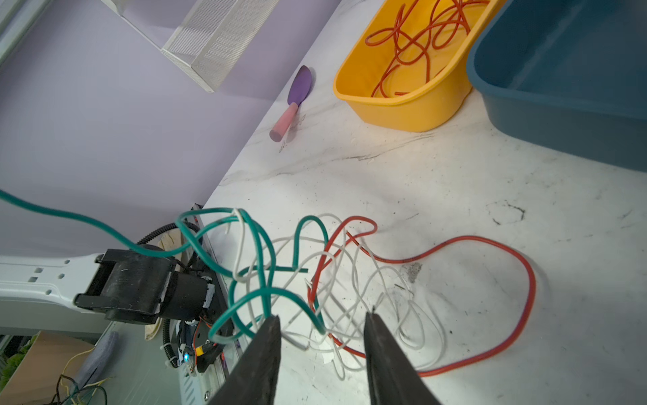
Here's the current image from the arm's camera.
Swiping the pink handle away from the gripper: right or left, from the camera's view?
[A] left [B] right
[A] left
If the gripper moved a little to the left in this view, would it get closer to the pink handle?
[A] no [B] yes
[B] yes
